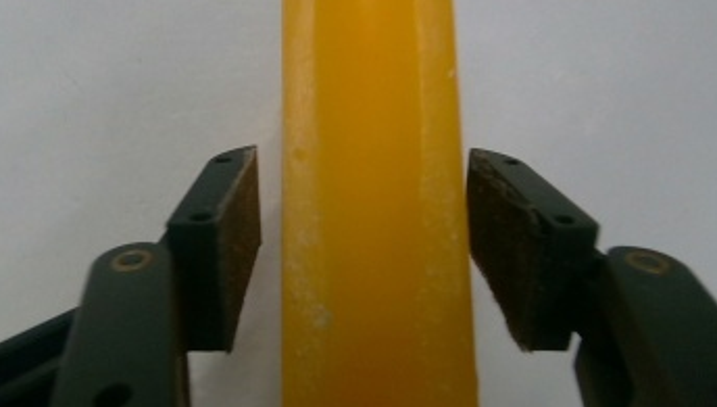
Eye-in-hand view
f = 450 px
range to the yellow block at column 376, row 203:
7 centimeters
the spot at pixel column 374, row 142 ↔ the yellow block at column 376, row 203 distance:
1 centimeter
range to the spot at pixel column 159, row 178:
13 centimeters
